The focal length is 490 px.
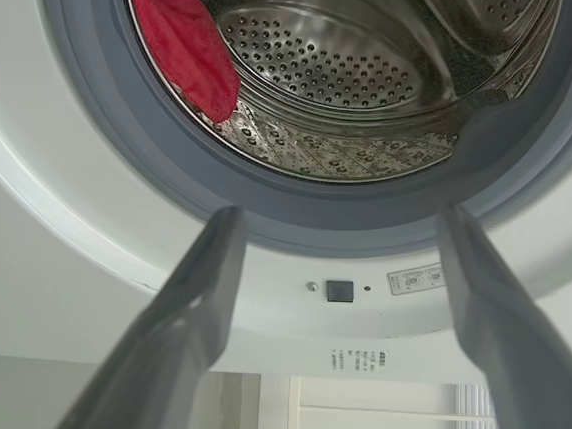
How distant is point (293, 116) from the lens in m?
0.71

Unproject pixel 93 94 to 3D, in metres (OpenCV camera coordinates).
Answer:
(-0.123, -0.077, 0.329)

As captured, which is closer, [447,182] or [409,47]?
[447,182]

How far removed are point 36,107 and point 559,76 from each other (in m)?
0.34

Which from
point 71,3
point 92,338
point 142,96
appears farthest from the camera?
point 92,338

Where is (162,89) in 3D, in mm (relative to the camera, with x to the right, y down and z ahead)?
(-97, -100, 401)

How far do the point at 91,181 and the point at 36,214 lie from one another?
4.5 centimetres

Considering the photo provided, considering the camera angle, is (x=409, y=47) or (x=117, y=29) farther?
(x=409, y=47)

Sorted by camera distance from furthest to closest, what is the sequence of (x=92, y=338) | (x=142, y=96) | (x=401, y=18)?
(x=401, y=18) → (x=92, y=338) → (x=142, y=96)

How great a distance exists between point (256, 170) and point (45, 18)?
18.0 centimetres

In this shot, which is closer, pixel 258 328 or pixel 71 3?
pixel 71 3

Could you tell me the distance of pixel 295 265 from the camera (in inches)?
15.62

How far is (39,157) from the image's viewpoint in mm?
370

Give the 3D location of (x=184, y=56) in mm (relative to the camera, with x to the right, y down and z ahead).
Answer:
(-86, -135, 427)

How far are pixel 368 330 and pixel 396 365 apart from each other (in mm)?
45

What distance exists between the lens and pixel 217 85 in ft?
1.51

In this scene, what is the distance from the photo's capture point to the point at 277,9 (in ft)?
2.14

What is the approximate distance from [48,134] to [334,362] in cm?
28.5

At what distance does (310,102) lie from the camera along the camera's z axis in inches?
27.90

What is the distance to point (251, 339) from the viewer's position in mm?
426

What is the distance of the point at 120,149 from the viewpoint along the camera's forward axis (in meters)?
0.35

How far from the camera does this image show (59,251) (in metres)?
0.40

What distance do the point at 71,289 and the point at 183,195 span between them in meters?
0.14
